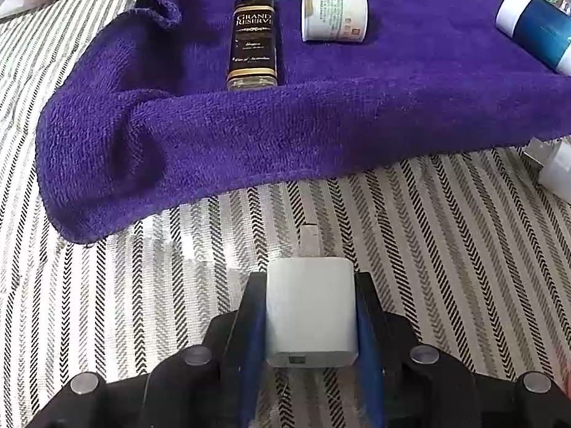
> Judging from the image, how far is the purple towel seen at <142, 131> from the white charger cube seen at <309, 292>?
Straight line: 3.0 inches.
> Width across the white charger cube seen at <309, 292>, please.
About 1.0 inches across.
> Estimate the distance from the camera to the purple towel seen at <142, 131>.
Depth: 4.7 inches.
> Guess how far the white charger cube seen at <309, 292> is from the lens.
Somewhere near 4.0 inches.
